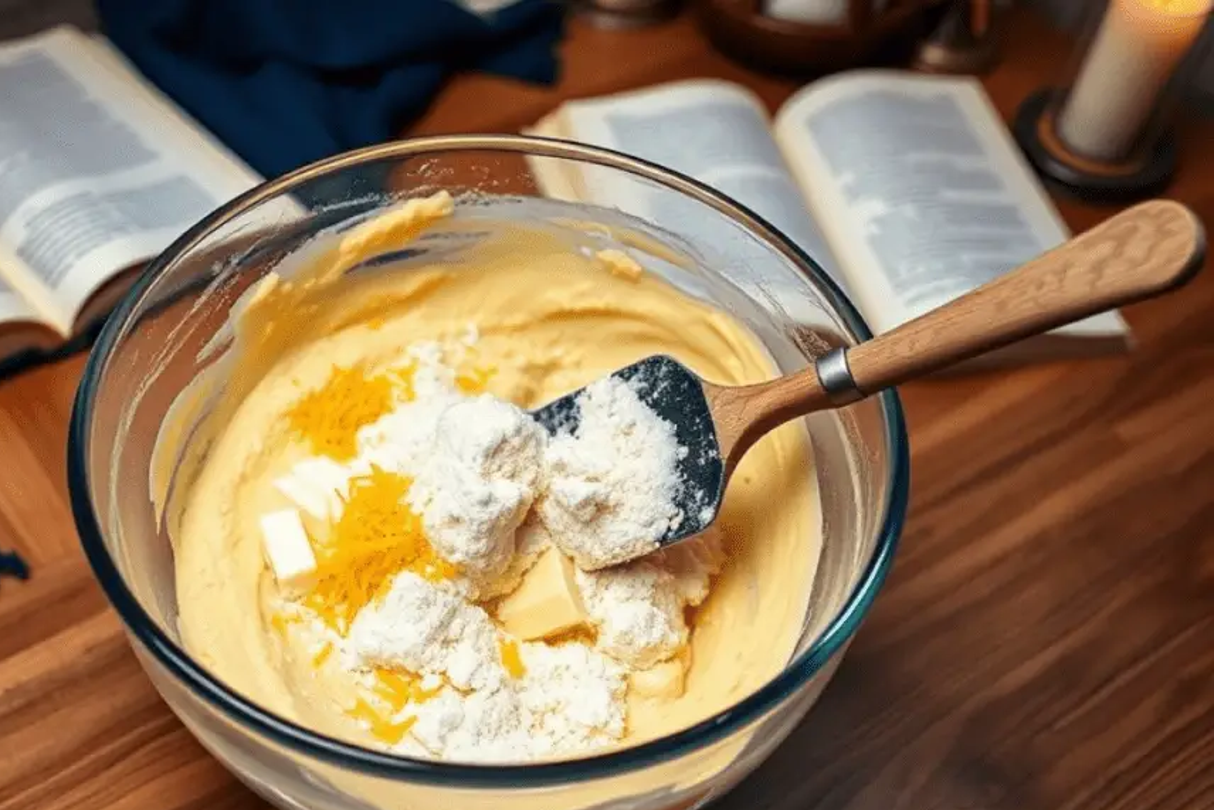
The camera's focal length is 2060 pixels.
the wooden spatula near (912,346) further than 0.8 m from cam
No
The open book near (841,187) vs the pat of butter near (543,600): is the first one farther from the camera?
Yes
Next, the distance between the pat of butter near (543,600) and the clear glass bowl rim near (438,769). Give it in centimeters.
About 12.2 cm
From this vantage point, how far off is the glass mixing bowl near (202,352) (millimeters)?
About 680 mm
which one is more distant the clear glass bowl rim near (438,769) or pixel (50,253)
Pixel (50,253)
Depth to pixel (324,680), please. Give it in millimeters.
About 635 mm
